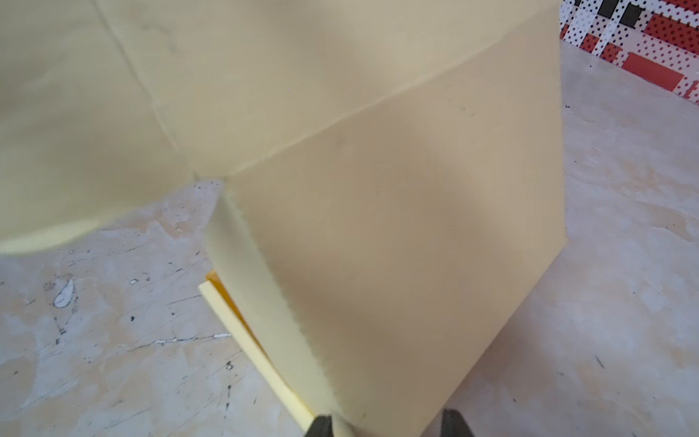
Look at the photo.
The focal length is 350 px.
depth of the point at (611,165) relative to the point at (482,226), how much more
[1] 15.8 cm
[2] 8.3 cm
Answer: 1
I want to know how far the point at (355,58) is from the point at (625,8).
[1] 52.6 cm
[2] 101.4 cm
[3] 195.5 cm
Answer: 1
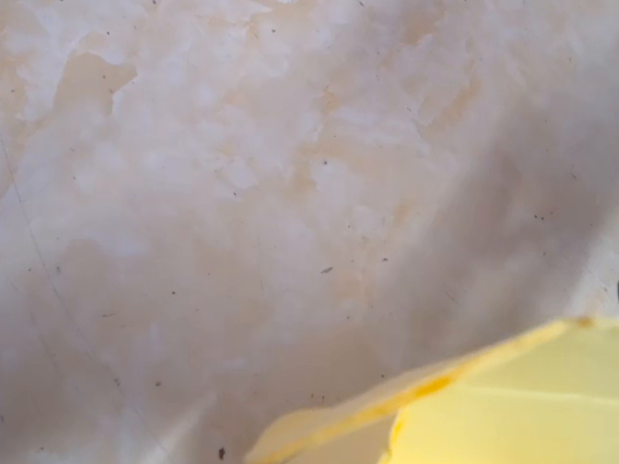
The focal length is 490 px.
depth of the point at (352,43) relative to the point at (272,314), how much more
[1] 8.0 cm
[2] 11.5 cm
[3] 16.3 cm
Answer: 1
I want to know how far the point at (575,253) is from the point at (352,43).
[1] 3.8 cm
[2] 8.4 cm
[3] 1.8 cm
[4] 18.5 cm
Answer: 4
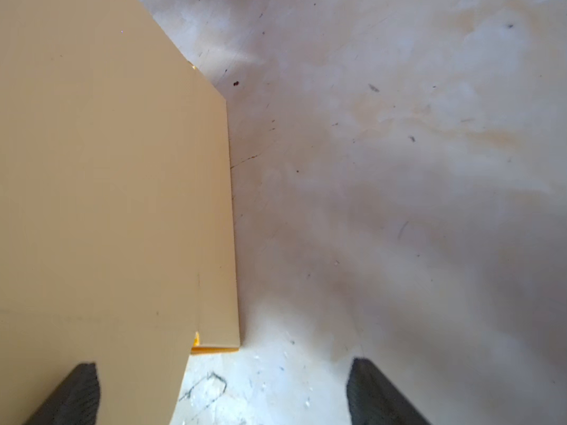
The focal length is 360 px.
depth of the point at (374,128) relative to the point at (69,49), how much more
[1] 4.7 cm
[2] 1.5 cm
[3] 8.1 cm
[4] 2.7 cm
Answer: 3
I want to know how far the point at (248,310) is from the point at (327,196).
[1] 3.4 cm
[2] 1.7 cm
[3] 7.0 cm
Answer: 3
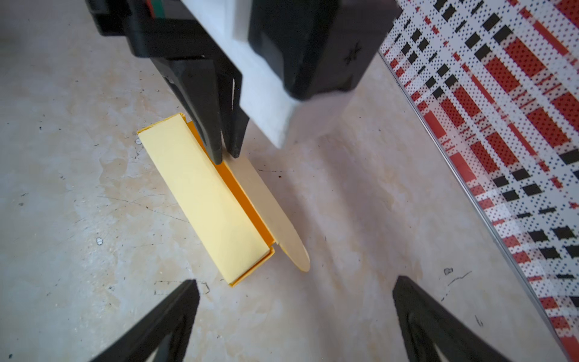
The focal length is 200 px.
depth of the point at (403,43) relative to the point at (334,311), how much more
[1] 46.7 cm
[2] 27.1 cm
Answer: 2
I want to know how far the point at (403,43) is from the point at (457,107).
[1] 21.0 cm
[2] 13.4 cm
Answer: 1
